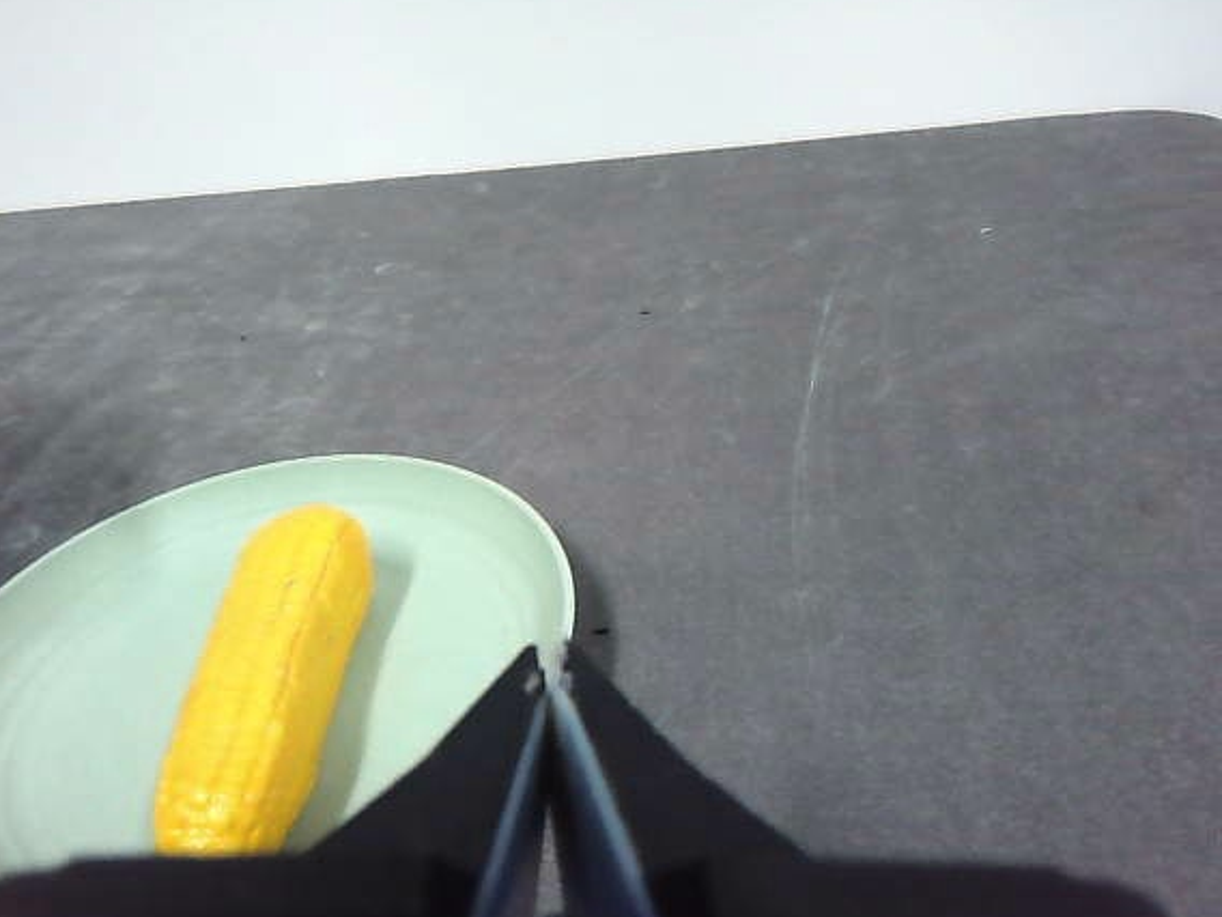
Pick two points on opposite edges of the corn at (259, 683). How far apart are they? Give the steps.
Actual size ≈ 3.9 cm
Opposite edges: (198, 663), (333, 708)
Size in pixels = √((333 - 198)² + (708 - 663)²) = 142 px
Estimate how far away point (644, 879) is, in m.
0.074
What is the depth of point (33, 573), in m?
0.335
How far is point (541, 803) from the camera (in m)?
0.115
